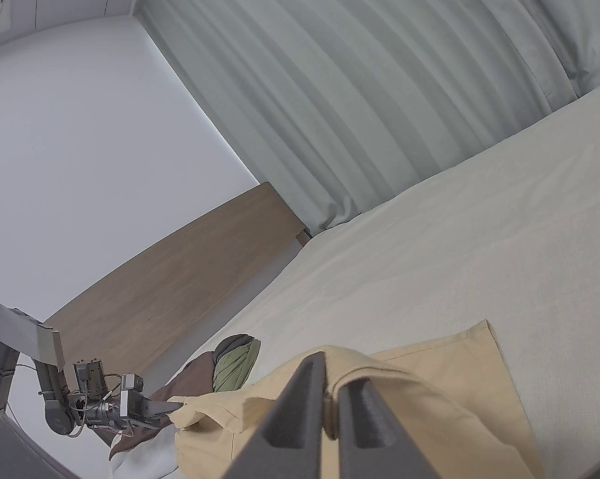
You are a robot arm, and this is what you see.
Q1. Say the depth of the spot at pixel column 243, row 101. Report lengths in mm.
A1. Roughly 1219 mm.

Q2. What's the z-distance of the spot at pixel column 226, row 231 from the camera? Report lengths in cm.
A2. Estimated at 123.0 cm.

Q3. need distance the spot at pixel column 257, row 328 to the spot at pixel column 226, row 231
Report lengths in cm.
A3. I get 66.6 cm.

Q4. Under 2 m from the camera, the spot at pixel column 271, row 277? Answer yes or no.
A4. yes

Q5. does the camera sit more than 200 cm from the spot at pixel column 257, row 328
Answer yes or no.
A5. no

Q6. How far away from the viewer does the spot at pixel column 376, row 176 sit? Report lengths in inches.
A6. The camera is 42.4 in from the spot at pixel column 376, row 176.

